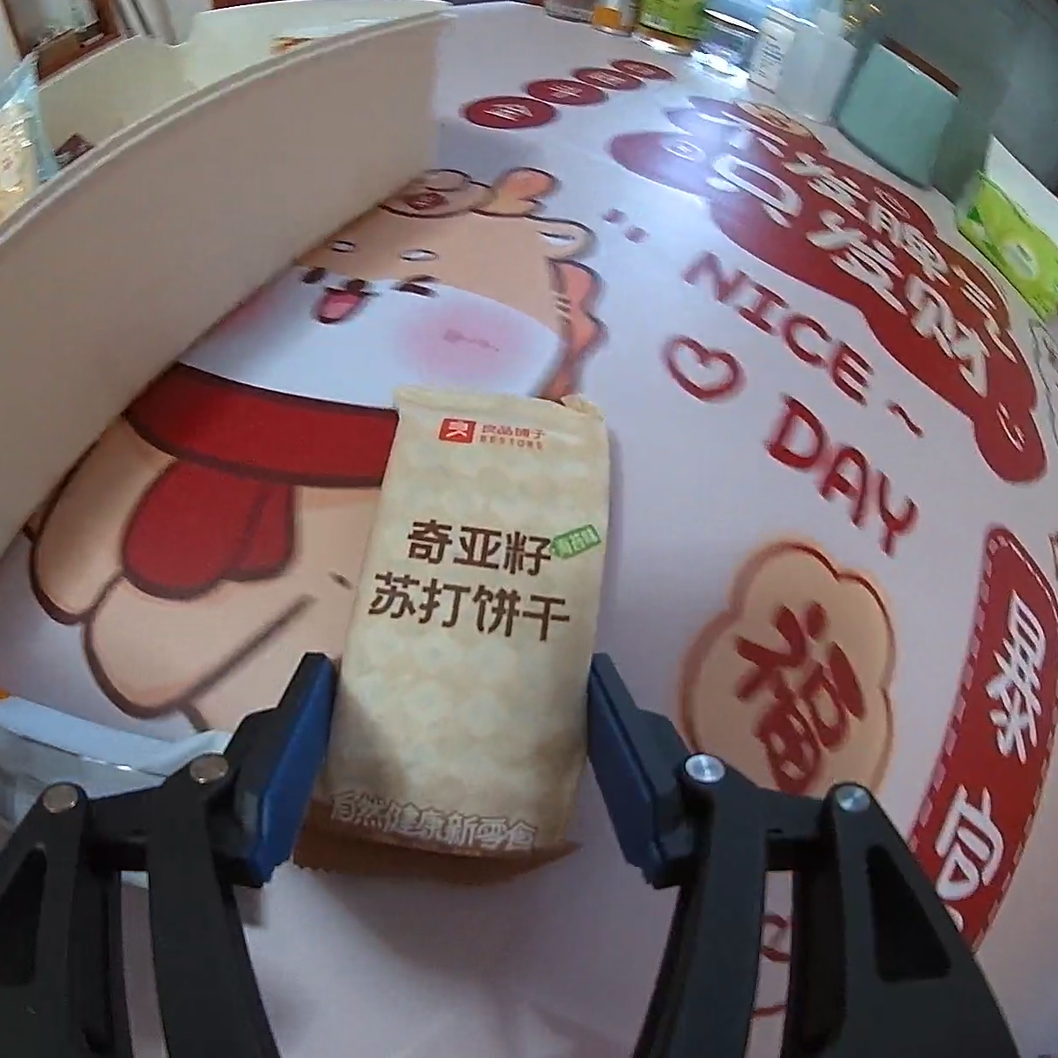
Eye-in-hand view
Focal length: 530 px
[request] For my lab report, what is the width of the beige cracker packet?
[reply] About 0.053 metres
[request] Quick one: the white storage bin at pixel (330, 146) or the beige cracker packet, which is farther out from the camera?
[reply] The white storage bin
